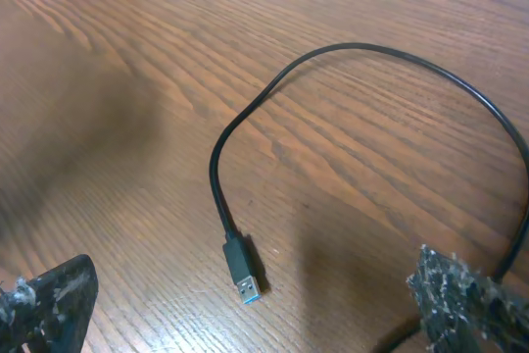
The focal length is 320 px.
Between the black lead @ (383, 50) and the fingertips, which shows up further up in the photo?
the black lead @ (383, 50)
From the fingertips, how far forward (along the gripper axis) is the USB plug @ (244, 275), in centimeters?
~7.5 centimeters
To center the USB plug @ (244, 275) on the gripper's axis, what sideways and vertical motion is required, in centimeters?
left 0.3 centimeters, then down 6.1 centimeters
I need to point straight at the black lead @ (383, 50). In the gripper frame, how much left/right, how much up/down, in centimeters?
right 10.4 centimeters, then up 5.7 centimeters
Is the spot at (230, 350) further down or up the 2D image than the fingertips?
down
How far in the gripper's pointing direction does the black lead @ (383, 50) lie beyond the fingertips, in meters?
~0.195 meters
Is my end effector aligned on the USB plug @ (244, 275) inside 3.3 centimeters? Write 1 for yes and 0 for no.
0
